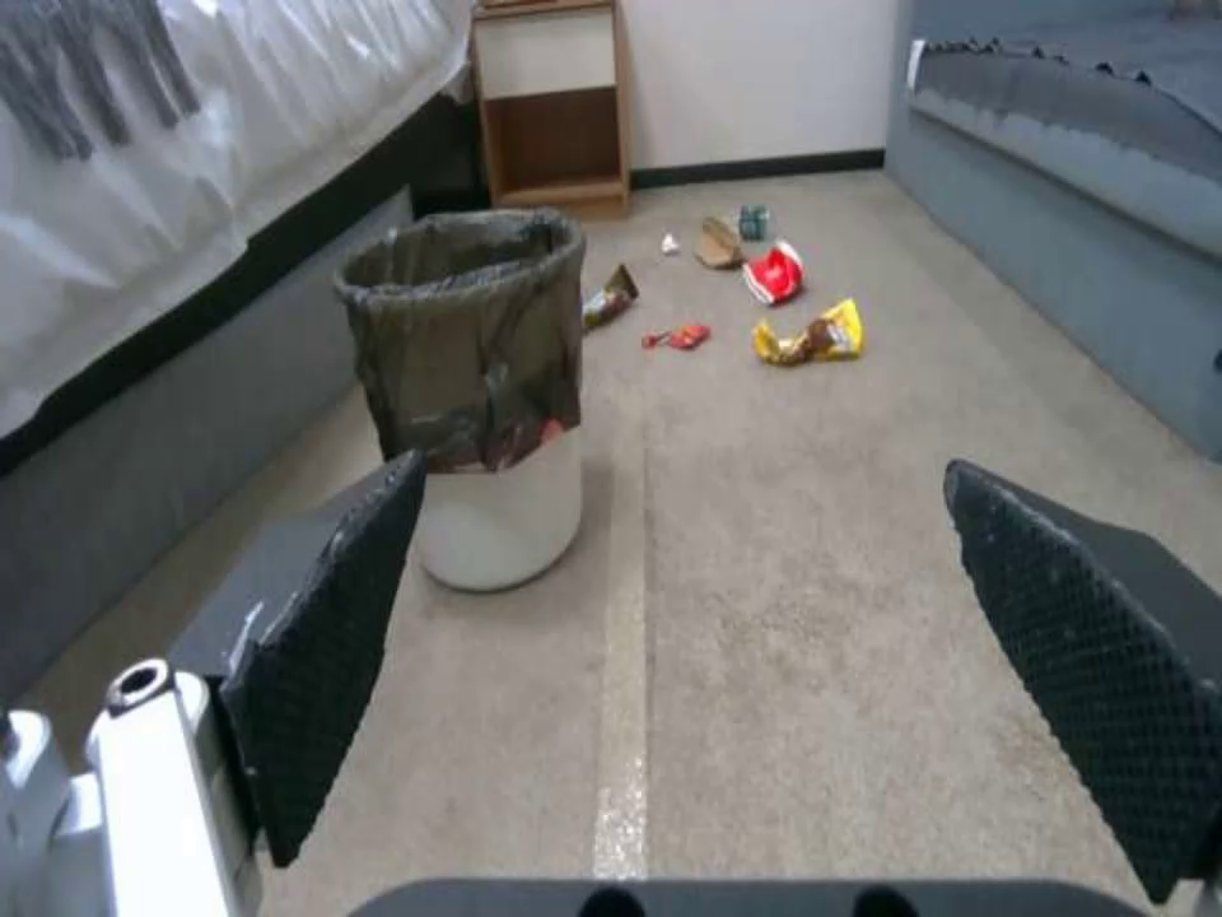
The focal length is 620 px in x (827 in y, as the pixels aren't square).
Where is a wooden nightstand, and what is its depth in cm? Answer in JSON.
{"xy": [549, 55], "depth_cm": 159.7}
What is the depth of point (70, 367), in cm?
56.1
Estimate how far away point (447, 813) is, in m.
0.473
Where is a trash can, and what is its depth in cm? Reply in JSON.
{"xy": [465, 301], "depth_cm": 52.7}
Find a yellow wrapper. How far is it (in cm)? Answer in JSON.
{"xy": [834, 335], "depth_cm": 100.0}
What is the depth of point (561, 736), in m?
0.518
